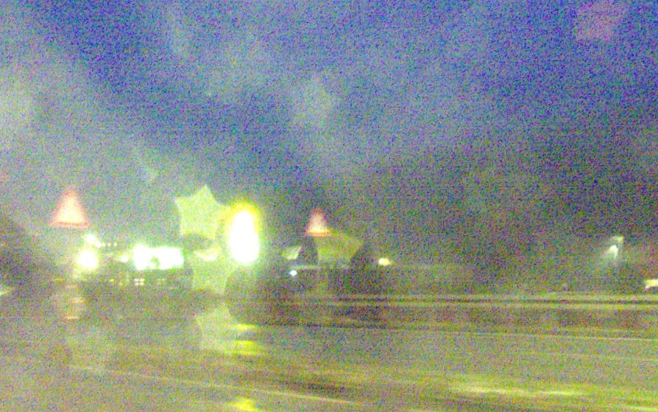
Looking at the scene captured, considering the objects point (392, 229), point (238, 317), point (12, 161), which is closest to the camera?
point (12, 161)

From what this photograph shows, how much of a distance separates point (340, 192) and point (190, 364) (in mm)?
10288

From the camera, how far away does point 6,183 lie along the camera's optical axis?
12503mm

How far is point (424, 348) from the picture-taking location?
1297 centimetres

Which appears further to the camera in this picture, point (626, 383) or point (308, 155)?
point (308, 155)

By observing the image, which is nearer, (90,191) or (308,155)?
(90,191)

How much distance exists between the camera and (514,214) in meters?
43.0

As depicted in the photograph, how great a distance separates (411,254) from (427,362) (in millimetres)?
53511

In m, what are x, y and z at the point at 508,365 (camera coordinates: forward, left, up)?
(10.53, -2.51, -2.18)

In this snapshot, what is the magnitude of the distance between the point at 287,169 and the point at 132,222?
713 cm

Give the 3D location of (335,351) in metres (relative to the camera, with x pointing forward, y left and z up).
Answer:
(12.65, -0.10, -2.44)

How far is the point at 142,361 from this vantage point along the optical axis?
10.4 meters

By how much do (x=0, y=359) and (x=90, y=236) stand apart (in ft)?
9.00

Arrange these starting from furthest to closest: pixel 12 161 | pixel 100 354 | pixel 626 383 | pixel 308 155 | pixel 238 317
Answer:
pixel 238 317 → pixel 308 155 → pixel 12 161 → pixel 100 354 → pixel 626 383

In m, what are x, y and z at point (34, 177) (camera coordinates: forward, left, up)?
(12.75, 5.28, 0.51)

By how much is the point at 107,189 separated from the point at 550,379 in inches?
327

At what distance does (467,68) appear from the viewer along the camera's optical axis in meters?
1.64

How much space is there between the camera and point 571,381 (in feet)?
29.3

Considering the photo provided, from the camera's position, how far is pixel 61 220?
12.8m

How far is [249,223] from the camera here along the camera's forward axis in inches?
2959

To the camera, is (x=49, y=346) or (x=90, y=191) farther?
(x=49, y=346)

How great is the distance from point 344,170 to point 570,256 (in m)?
7.75

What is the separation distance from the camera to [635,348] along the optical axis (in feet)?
40.5
